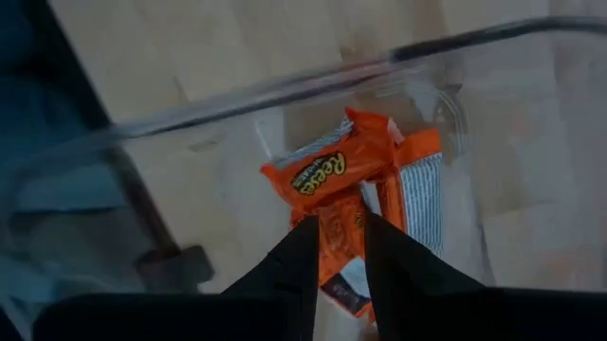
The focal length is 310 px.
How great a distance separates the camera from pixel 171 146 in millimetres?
193

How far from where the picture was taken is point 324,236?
15.9cm

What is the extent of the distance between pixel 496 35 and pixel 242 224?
0.172m

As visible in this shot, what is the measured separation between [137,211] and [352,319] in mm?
161

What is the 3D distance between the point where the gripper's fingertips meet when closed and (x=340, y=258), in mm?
61

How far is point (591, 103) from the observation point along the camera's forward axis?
14.3 cm

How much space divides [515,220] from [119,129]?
241 mm

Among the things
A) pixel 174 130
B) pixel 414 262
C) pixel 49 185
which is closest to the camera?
pixel 414 262

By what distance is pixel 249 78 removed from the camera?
0.558 ft

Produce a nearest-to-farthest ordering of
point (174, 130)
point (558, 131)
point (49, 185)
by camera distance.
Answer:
point (558, 131)
point (174, 130)
point (49, 185)

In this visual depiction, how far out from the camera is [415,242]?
7.9cm

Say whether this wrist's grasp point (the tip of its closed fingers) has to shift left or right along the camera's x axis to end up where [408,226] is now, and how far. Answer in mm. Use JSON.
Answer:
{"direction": "right", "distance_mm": 39}

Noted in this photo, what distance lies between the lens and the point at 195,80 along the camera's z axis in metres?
0.177

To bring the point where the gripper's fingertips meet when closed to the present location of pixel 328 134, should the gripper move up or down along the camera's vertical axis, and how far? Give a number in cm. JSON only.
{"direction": "up", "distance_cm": 3.8}

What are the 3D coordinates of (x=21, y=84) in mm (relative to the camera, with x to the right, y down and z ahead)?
(-187, -57, 201)

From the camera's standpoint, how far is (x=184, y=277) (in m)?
0.219

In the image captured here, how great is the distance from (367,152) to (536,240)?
0.109 metres

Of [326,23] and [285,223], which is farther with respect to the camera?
[285,223]

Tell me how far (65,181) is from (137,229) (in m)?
0.062

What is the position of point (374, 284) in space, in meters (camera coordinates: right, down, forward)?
(0.020, 0.033, 0.090)

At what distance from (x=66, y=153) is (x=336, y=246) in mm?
195

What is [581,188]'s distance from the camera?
15.5 centimetres

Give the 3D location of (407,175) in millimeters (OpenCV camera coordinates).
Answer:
(49, 2, 148)

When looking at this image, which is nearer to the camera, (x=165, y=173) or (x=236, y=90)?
(x=236, y=90)

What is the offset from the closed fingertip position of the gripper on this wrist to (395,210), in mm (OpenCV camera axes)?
(33, 0, 40)

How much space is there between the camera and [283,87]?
0.168 meters
